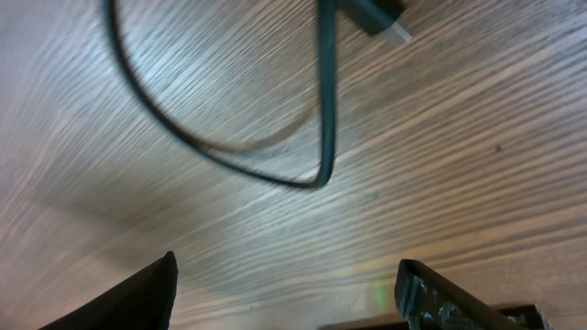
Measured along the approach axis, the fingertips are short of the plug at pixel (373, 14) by 6.5 centimeters.
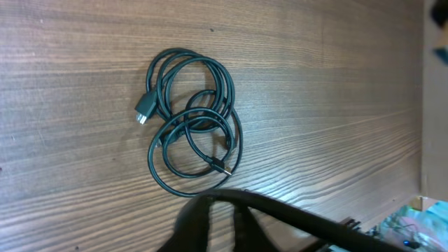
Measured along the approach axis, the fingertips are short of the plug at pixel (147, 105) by 17.3 centimeters.
